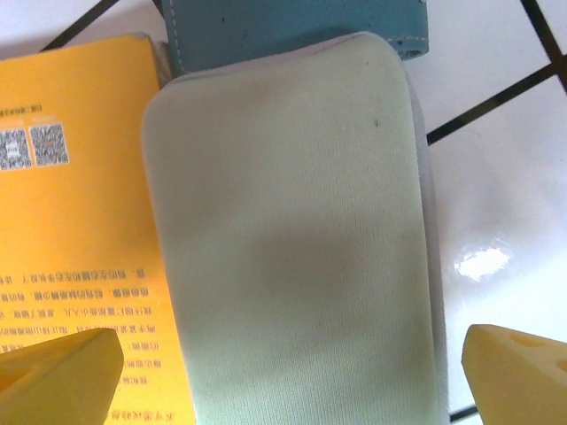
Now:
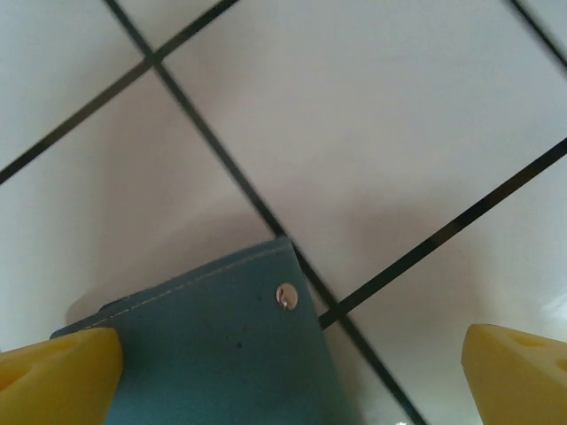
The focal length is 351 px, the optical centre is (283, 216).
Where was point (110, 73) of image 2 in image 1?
out of view
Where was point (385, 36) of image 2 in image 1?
out of view
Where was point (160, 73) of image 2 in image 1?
out of view
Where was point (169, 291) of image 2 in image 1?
out of view
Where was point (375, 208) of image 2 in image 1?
out of view
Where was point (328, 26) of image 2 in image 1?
out of view
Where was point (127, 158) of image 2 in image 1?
out of view
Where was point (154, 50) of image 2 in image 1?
out of view
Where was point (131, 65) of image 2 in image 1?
out of view
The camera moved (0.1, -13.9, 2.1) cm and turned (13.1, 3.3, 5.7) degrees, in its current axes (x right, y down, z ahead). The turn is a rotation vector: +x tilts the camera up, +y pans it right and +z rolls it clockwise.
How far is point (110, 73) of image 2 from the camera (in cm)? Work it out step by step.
In image 1: out of view, so can't triangulate
Depth ≈ 11.7 cm
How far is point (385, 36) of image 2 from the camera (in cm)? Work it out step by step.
In image 1: out of view, so can't triangulate
Depth ≈ 11.1 cm
